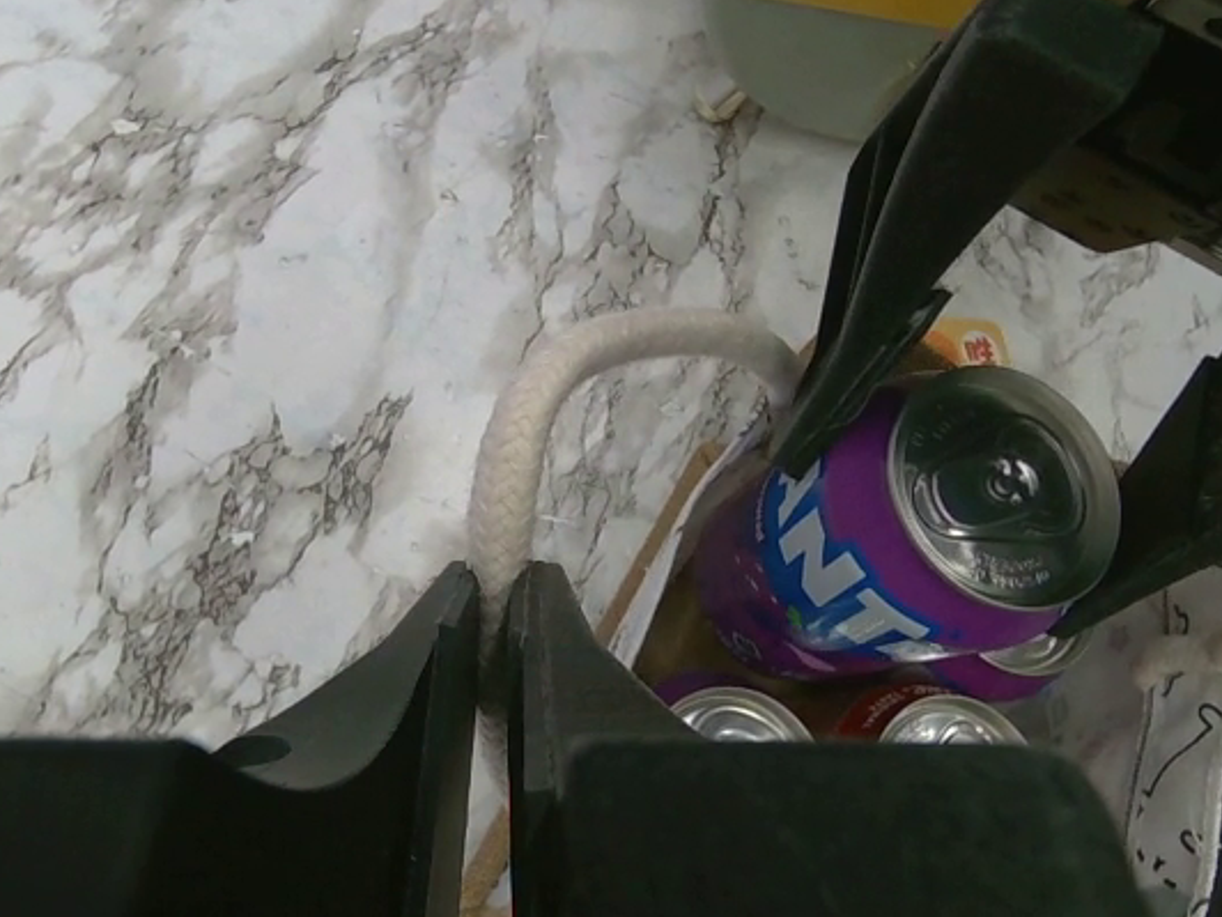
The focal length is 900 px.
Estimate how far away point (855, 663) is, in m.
0.227
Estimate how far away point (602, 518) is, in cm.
38.5
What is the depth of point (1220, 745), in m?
0.231
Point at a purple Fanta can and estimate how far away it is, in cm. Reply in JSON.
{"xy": [956, 518], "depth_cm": 18.7}
